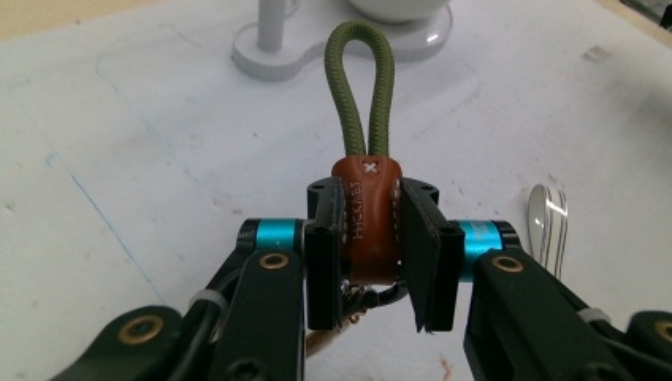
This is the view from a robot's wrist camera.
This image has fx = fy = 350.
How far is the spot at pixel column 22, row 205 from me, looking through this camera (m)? 0.189
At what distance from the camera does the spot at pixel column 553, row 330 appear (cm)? 5.3
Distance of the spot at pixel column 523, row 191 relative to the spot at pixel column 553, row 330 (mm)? 250
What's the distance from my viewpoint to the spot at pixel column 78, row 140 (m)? 0.216
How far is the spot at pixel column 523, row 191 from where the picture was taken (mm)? 273
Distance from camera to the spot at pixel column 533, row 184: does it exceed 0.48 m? no
